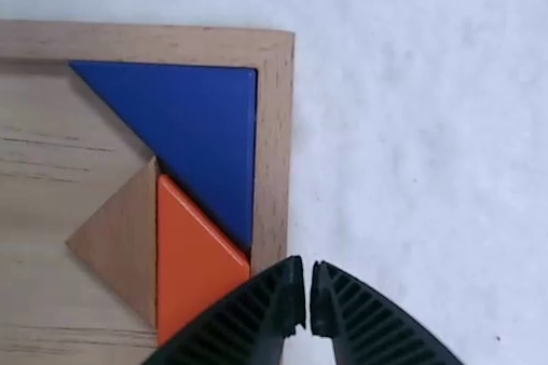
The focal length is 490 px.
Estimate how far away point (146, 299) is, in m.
0.13
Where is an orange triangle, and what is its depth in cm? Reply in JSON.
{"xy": [193, 269], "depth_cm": 13.3}
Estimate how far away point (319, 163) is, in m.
0.14
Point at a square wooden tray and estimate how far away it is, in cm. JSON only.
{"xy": [274, 112], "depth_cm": 13.0}
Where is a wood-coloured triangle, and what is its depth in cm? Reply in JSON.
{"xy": [118, 235], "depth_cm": 13.2}
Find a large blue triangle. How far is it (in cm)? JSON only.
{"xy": [188, 122], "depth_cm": 12.9}
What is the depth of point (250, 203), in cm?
13.3
